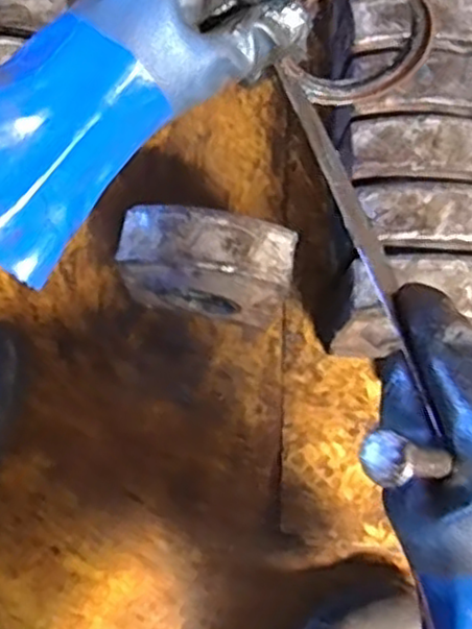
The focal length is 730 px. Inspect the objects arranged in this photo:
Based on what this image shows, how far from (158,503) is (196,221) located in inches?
13.47

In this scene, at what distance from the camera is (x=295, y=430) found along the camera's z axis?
2.928 feet

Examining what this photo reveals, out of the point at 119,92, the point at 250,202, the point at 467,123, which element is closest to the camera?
the point at 119,92

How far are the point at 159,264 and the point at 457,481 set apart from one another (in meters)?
0.480

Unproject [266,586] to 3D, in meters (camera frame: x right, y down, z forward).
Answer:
(0.031, 0.305, 0.853)

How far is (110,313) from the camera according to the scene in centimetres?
91.3

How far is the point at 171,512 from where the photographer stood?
861 millimetres

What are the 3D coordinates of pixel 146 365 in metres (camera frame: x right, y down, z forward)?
(-0.113, 0.062, 0.899)

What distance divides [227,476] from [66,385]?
22.3cm

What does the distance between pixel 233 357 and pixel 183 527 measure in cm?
20.8

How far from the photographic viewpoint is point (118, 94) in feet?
1.177

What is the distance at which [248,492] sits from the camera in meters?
0.871

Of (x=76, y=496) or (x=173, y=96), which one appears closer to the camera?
(x=173, y=96)

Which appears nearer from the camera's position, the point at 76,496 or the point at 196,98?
the point at 196,98

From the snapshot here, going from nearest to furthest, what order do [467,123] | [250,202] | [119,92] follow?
1. [119,92]
2. [467,123]
3. [250,202]

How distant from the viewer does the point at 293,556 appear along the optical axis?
2.824 ft

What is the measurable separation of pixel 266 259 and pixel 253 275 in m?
0.023

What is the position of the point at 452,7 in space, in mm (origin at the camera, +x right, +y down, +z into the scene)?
(245, -351, 826)

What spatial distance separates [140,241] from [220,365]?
8.90 inches

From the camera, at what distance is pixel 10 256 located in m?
0.357

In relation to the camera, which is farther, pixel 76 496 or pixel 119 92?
pixel 76 496

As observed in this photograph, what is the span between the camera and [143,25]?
35.2 centimetres

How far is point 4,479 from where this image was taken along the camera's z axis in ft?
2.764
